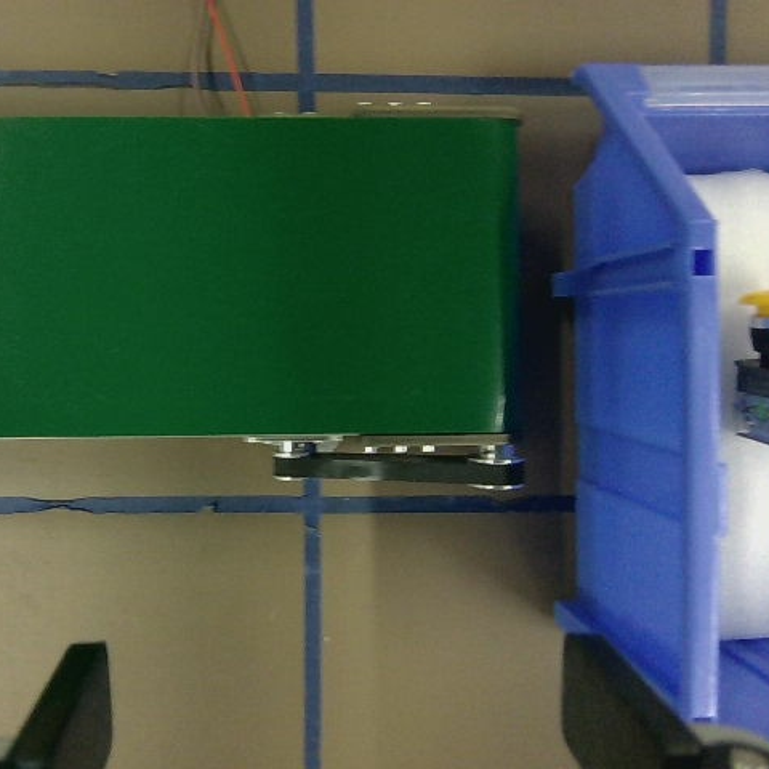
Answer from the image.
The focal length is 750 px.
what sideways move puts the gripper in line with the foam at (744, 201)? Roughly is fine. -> right: 0.24 m
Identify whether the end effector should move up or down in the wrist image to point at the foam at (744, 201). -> up
